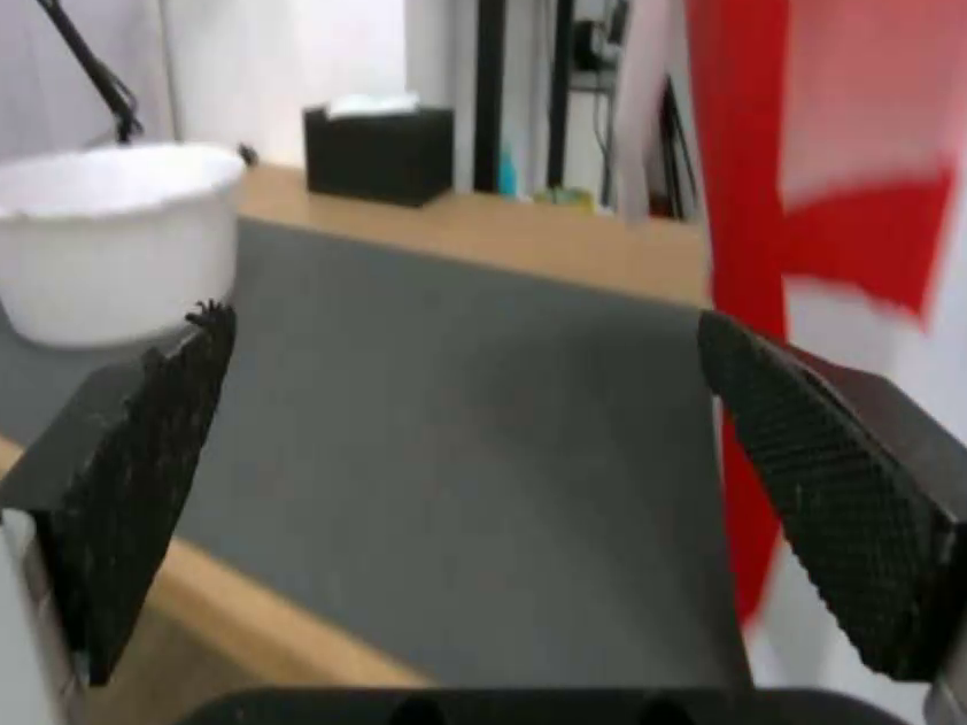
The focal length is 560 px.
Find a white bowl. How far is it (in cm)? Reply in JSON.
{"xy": [102, 241], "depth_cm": 42.7}
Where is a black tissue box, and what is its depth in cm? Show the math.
Position in the image: (394, 159)
Edges: (305, 156), (452, 157)
Size in the image = √((452 - 305)² + (157 - 156)²) = 147 px
Real size ≈ 22.7 cm
Distance from the camera = focal length · real size / size in the image = 560 · 22.7 / 147 = 86.5 cm
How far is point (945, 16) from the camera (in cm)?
15.6
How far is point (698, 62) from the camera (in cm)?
22.8
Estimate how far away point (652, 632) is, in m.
0.261
